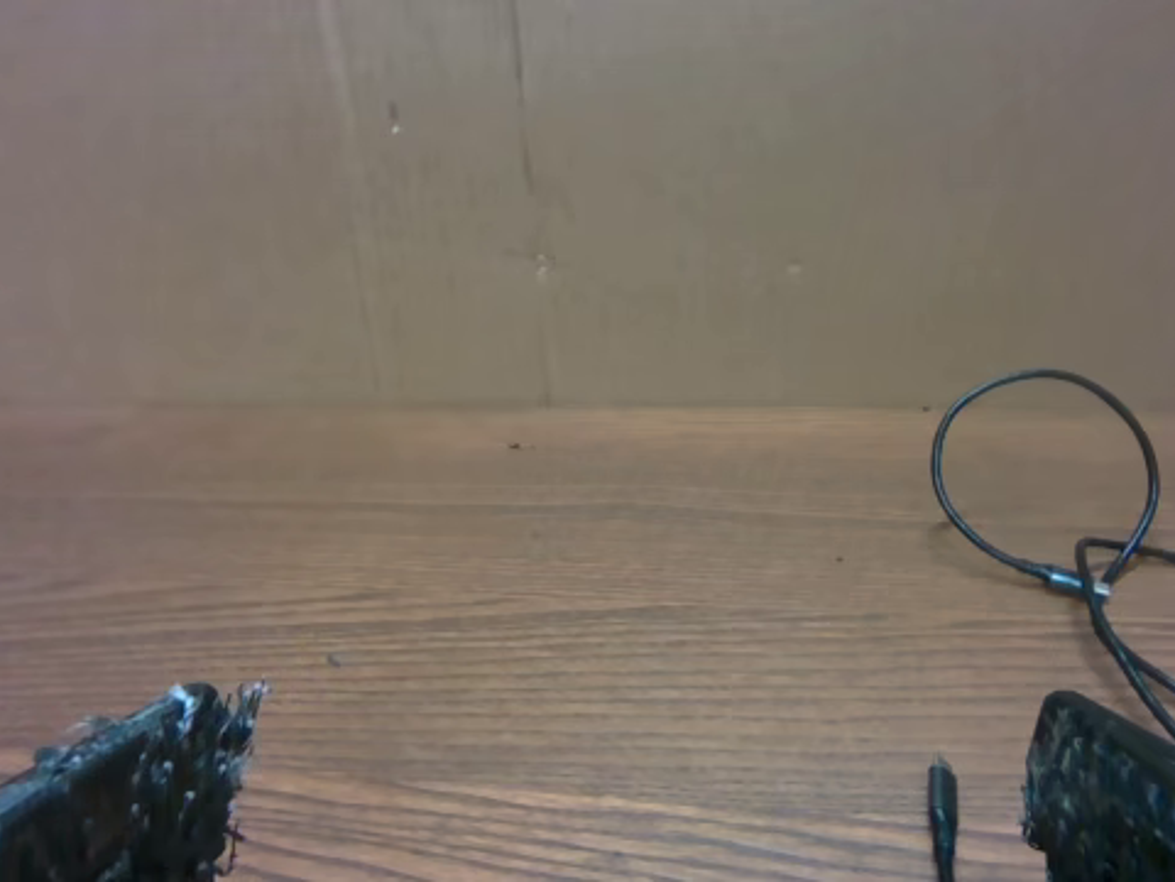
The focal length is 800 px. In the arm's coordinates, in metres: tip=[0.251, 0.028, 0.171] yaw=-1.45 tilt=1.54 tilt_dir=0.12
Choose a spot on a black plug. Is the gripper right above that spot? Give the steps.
Black plug: pixel (938, 782)
Where the gripper would land: below the picture
Error right in the picture ≈ 0.102 m
Error up in the picture ≈ 0.144 m
Picture right, in the arm's axes = (cos(yaw), sin(yaw)) = (cos(-1.45), sin(-1.45)) = (0.121, -0.993)
Picture up, in the arm's axes = (-sin(yaw), cos(yaw)) = (0.993, 0.121)
Move = error right × picture right + error up × picture up = 0.102 × (0.121, -0.993) + 0.144 × (0.993, 0.121) = (0.155, -0.084) m
Target = tip + move = (0.251, 0.028) + (0.155, -0.084) = (0.406, -0.056) m
Length of the move = √(0.155² + (-0.084)²) = 0.176 m
Lined up (within 0.02 m)? 0.176 ≥ 0.02, so no
